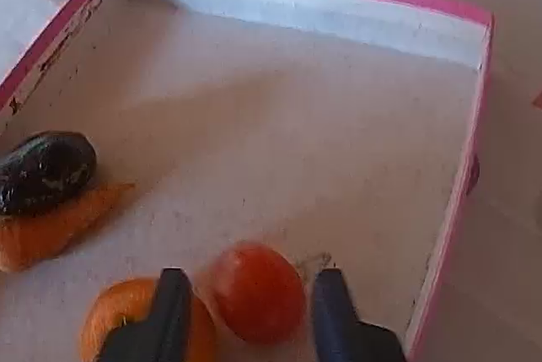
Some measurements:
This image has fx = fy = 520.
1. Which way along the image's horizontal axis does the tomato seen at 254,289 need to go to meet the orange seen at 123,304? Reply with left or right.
left
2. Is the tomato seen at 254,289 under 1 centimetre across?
Nope
